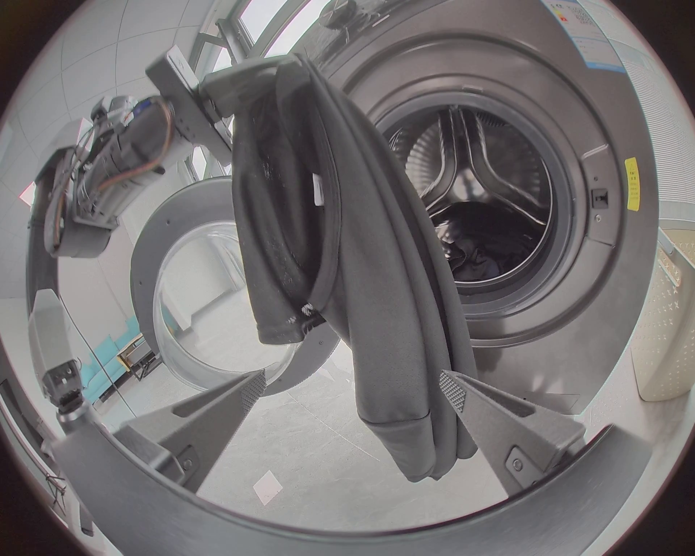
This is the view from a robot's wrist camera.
What's the depth of the point at 483,157 in this frame, in mm? Format: JSON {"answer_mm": 327}
What's the camera's distance to the drum at 500,144, in mm? Format: JSON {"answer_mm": 290}
Tell me the distance from the viewpoint to the point at 459,210. Use mm. Format: JSON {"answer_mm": 434}
What's the camera depth reading for the point at 504,220, in mm? Format: JSON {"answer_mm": 349}
The point at 350,419 and the point at 335,385: how much farther off is the second one, in mm? Format: JSON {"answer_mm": 142}
what depth is the point at 349,238 at
Use mm. Format: JSON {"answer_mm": 119}
Estimate how far from the lens the point at 485,193 is. Use mm. Format: JSON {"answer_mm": 368}
what is distance between the drum at 500,144 and the point at 350,419
Use mm. Format: JSON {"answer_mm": 811}
